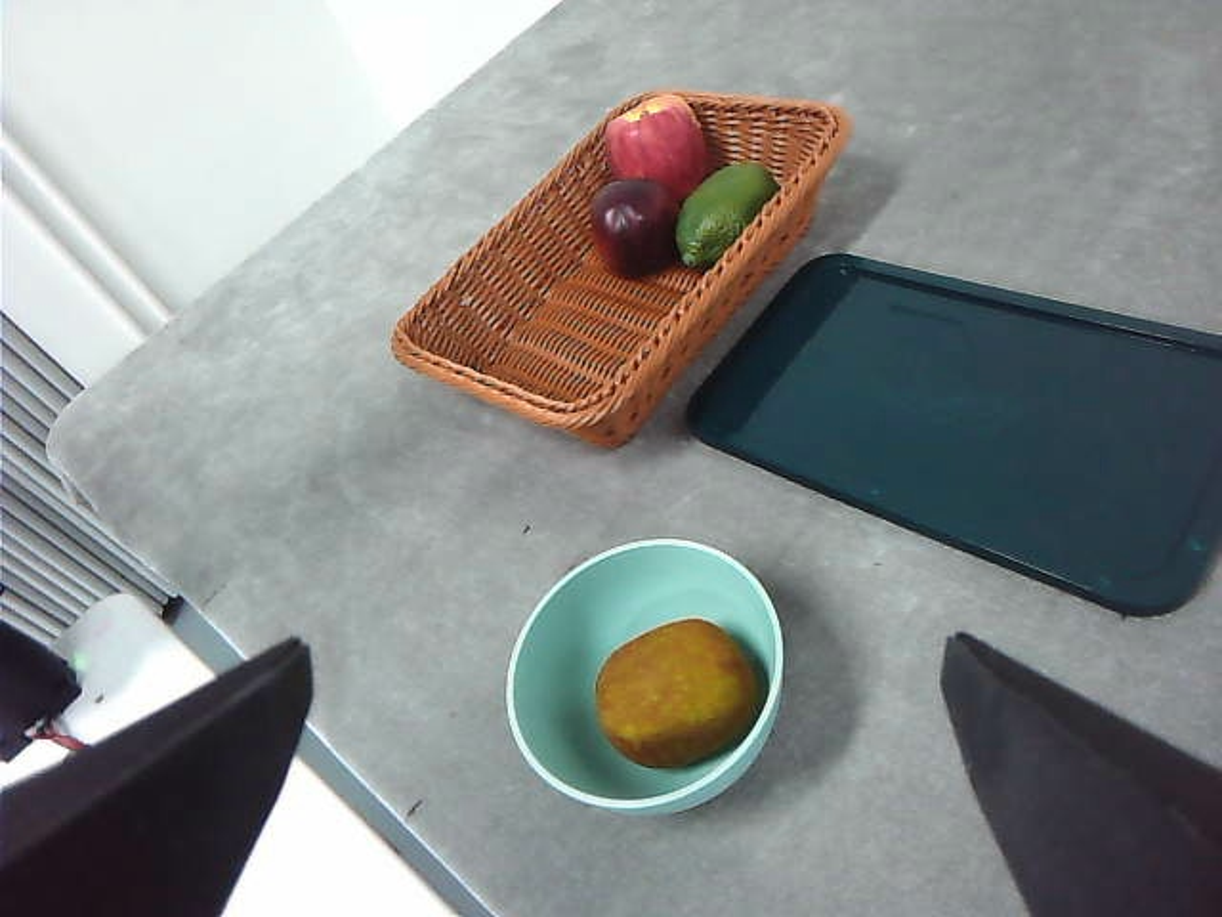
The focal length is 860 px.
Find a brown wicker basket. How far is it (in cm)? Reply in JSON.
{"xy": [556, 335], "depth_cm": 58.7}
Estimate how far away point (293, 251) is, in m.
0.797
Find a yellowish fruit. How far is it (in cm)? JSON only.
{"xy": [678, 694], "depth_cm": 35.7}
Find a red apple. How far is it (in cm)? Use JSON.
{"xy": [653, 140], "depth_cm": 57.8}
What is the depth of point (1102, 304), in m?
0.471
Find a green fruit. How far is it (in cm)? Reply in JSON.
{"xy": [726, 213], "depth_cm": 53.2}
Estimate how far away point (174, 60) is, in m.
1.279
